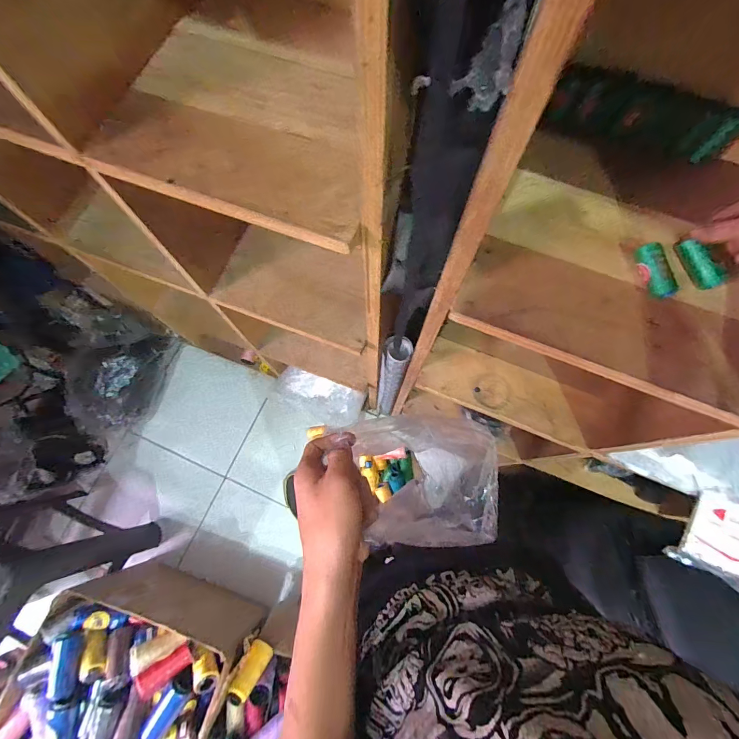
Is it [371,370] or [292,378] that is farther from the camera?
[292,378]

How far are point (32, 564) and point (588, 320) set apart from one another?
127.5cm

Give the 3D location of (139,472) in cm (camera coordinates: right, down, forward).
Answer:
(-78.5, 35.1, 123.6)

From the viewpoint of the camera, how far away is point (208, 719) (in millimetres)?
761

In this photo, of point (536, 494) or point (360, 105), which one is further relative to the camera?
point (536, 494)

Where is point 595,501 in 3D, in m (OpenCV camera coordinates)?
(0.554, 0.323, 0.889)

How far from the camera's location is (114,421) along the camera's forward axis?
119.5cm

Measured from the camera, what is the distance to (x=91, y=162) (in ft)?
1.306

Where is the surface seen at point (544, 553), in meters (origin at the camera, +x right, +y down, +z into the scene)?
(0.407, 0.428, 0.845)

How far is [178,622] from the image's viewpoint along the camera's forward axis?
2.928 feet

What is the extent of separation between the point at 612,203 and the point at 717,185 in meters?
0.144

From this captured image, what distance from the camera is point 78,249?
759 mm

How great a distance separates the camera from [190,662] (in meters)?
0.777

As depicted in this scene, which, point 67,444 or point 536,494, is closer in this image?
point 536,494

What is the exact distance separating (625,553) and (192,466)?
4.356 ft

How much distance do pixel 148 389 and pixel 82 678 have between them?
76.0 centimetres

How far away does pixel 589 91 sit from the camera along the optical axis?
0.416 metres

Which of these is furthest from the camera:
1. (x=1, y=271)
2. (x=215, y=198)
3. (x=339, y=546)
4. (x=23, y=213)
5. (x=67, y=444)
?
(x=67, y=444)

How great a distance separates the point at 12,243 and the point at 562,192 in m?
1.326

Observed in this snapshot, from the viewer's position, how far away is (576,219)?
0.412 m

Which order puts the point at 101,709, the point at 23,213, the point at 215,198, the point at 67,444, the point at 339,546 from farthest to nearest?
the point at 67,444
the point at 101,709
the point at 23,213
the point at 215,198
the point at 339,546

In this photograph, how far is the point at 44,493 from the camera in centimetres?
110.3

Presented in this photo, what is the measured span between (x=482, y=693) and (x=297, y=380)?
3.018 feet
